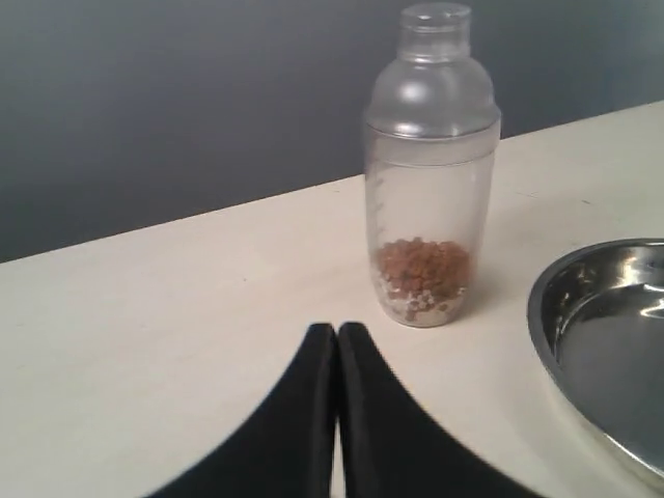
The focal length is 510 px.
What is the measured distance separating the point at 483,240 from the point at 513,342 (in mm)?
136

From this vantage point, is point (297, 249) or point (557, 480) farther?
point (297, 249)

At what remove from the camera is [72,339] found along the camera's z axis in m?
0.39

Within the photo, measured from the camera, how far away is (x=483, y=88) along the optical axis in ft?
0.97

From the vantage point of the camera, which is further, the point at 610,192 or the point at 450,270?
the point at 610,192

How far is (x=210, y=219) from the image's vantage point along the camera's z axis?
53.8 cm

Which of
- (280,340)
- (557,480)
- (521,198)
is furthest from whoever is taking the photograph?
(521,198)

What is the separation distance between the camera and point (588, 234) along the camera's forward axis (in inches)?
18.79

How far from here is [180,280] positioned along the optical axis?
44.3cm

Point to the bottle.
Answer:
[432, 208]

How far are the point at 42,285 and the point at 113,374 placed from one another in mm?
148

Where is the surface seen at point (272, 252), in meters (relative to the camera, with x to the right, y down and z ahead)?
(-0.054, 0.025, 0.475)

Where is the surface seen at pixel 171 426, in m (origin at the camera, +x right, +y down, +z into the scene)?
(-0.096, 0.122, 0.312)

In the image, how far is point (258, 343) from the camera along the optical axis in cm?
36.9

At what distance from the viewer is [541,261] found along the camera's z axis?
44.2cm

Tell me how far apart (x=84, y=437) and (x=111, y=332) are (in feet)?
0.31

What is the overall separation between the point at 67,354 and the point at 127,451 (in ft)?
0.36

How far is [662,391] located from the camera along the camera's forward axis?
0.32 meters
